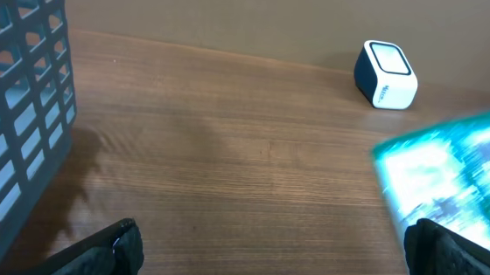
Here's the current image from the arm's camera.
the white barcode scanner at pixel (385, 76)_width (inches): 4.4
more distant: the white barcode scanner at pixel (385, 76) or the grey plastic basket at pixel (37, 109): white barcode scanner
